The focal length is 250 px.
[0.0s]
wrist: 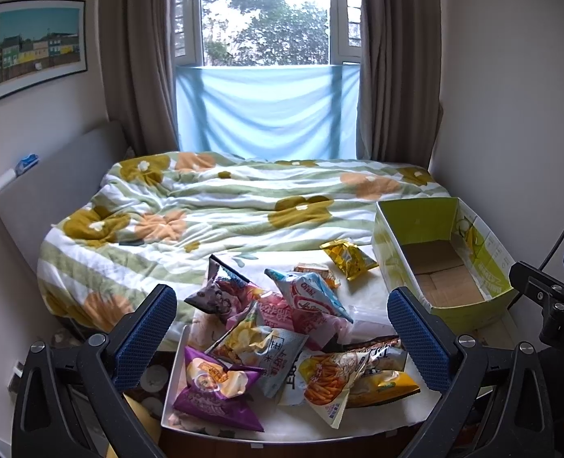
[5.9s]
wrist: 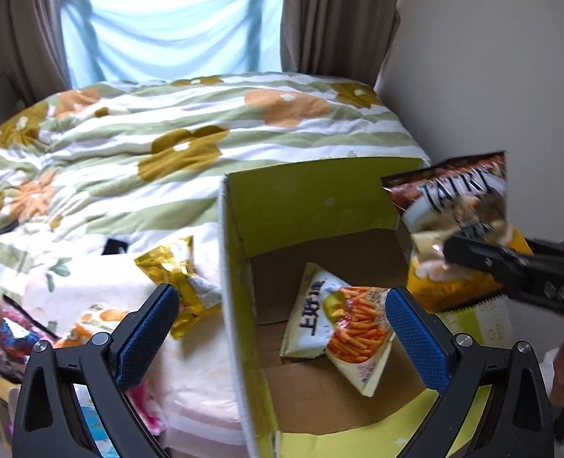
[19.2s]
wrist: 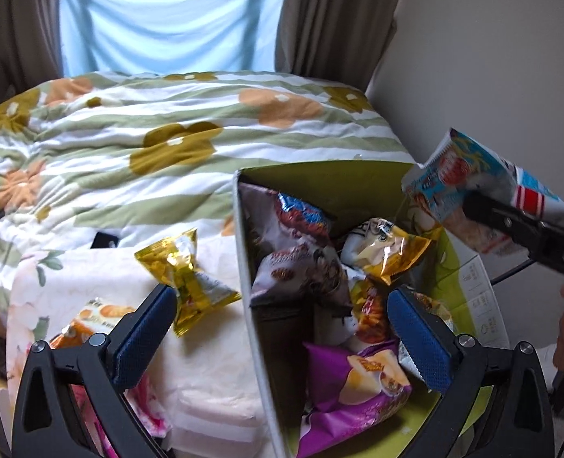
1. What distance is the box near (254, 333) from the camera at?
~0.16 meters
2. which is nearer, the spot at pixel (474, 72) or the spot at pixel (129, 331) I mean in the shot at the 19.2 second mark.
the spot at pixel (129, 331)
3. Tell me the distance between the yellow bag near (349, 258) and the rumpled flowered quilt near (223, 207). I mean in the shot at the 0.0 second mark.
~0.75 meters
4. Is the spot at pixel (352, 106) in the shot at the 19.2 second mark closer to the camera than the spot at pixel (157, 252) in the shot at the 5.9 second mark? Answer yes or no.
no
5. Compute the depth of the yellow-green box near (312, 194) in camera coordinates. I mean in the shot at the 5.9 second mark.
~0.29 meters
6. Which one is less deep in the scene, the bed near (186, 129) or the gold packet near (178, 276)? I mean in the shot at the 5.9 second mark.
the gold packet
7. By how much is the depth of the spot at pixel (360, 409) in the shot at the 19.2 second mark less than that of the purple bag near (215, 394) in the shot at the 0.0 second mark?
0.10 meters
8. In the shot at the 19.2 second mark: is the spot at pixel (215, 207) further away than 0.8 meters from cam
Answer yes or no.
no
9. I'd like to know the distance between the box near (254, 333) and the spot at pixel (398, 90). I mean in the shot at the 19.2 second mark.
~1.23 meters
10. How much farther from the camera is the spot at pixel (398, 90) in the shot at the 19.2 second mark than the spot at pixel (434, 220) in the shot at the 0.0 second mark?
0.40 meters
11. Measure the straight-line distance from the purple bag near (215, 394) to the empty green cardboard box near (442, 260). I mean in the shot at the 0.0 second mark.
~0.60 meters
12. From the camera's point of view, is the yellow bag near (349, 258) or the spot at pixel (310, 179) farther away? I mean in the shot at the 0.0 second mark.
the spot at pixel (310, 179)
